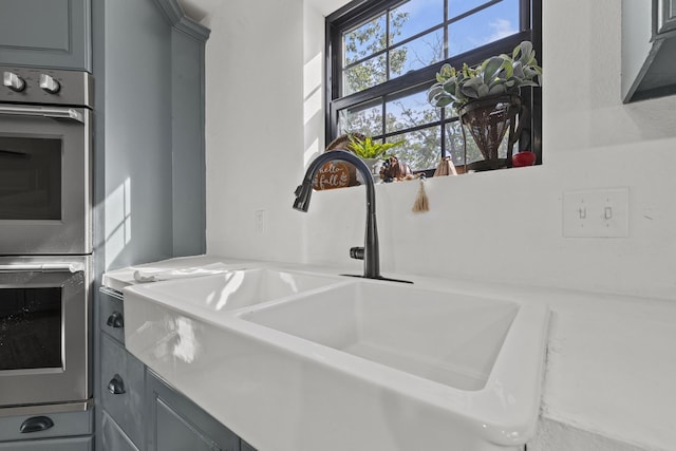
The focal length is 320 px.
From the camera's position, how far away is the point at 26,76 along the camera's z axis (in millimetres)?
1208

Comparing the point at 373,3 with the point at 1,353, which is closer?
the point at 1,353

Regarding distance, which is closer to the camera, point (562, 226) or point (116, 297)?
point (562, 226)

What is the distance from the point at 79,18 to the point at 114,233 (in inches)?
34.0

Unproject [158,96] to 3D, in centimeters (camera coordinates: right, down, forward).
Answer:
(-97, -70, 172)

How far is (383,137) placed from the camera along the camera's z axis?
147 cm

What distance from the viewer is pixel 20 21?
4.05 ft

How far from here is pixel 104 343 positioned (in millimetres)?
1203

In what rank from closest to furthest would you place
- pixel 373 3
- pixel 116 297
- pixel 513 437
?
pixel 513 437 < pixel 116 297 < pixel 373 3

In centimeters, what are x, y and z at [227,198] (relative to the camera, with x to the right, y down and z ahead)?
(-63, -16, 183)

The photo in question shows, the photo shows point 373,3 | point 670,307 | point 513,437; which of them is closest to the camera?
point 513,437

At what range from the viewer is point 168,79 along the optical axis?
1.81 m

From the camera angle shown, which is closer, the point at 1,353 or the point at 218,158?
the point at 1,353

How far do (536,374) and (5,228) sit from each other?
1692 mm

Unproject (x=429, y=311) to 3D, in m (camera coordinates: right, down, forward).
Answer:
(0.21, 0.20, 0.75)

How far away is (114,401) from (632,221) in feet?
5.19

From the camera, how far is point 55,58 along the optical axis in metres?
1.24

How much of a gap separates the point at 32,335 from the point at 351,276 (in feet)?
4.01

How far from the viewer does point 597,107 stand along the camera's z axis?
0.77 metres

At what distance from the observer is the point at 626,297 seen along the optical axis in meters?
0.71

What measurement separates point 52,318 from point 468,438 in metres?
1.54

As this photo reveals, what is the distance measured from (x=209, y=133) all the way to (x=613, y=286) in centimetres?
201

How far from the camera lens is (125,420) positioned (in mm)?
996
